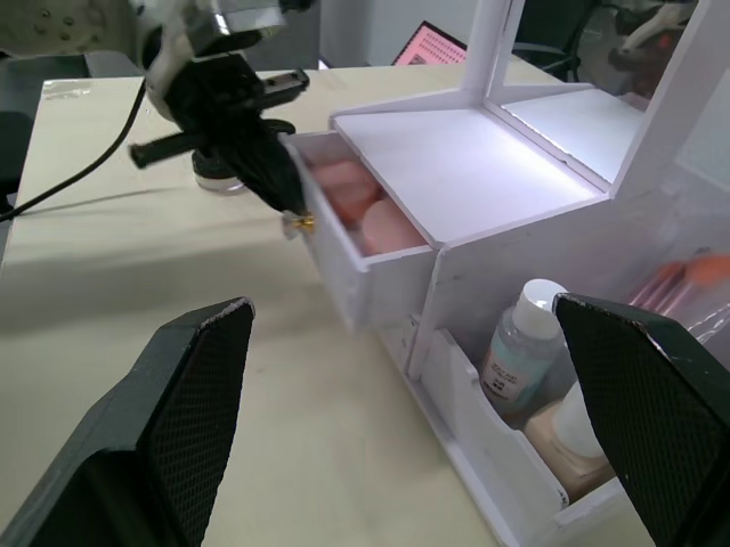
Between the spot at 396,124 and the spot at 578,440, the nearer to the camera turns out to be the spot at 578,440.
From where the picture was taken, the spot at 488,392 is about 0.253 m away.
In camera coordinates, the spot at 650,334 has a depth of 0.072 m.
The depth at the spot at 181,57 is 0.243 m.
Relative to the camera, the spot at 705,393 sits at a depth of 0.061 m.
The estimated depth of the spot at 668,271 from the camera is 0.301 m.
Taking depth into account, the spot at 181,57 and the spot at 396,124 are 0.153 m apart.
